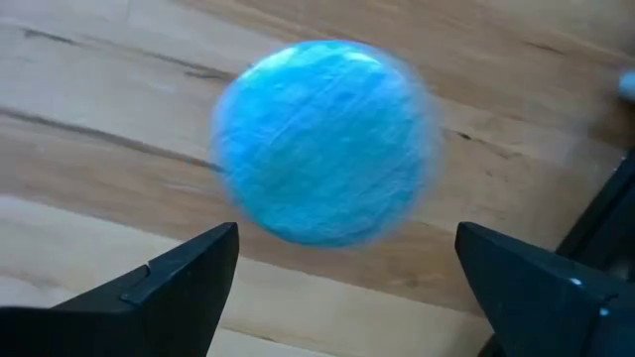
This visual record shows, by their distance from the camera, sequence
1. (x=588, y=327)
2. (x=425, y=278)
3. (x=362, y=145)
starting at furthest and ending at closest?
1. (x=425, y=278)
2. (x=362, y=145)
3. (x=588, y=327)

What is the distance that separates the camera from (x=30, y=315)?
0.04 meters

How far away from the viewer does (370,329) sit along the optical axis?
0.588 feet

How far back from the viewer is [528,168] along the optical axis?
0.14m

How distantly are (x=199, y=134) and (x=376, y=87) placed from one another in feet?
0.25

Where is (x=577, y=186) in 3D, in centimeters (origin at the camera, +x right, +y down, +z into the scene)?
(11.3, 0.3, 14.1)

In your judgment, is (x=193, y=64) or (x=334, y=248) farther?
(x=334, y=248)

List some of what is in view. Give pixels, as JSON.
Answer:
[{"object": "blue holder", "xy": [325, 141]}]

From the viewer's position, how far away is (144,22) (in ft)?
0.38

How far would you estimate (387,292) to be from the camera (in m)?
0.17

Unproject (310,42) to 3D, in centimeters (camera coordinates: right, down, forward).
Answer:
(-0.5, -5.1, 11.9)

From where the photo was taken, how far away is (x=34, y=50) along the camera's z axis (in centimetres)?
12.1

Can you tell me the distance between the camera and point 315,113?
10.2 cm

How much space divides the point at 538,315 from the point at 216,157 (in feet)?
0.40

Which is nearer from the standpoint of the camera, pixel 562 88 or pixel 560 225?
pixel 562 88

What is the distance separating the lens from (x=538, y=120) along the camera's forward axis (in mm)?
129

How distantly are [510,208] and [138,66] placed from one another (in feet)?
0.55

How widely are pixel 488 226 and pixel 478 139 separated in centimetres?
4.4
